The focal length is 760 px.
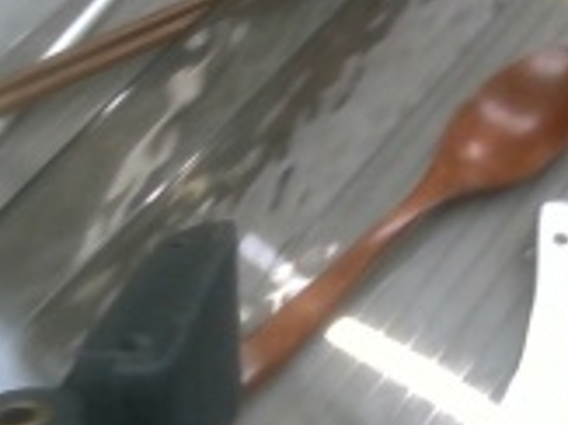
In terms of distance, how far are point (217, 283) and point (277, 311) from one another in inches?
6.79

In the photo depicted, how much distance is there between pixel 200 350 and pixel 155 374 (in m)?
0.011

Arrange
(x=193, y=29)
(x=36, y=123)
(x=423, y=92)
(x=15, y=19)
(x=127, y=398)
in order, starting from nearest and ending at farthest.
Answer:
1. (x=127, y=398)
2. (x=193, y=29)
3. (x=423, y=92)
4. (x=36, y=123)
5. (x=15, y=19)

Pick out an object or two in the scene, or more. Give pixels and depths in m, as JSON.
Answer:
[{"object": "brown wooden spoon", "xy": [430, 182], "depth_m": 0.265}]

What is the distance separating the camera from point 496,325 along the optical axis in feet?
0.803

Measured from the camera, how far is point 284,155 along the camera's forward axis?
0.960 ft

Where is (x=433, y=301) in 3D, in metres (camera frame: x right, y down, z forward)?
(0.051, 0.030, 0.254)

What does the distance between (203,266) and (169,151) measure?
0.174 m

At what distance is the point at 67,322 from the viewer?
10.66 inches

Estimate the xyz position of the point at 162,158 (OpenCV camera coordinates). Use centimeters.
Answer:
(-4.0, -1.8, 25.9)

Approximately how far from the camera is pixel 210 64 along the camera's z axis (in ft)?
0.838

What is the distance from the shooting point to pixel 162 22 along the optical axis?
1.136 ft

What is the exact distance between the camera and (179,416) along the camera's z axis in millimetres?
73

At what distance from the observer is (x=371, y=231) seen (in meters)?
0.268

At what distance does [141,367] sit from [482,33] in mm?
268

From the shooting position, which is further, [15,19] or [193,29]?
[15,19]

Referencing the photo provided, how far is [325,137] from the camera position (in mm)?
291

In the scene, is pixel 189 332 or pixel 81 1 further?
pixel 81 1
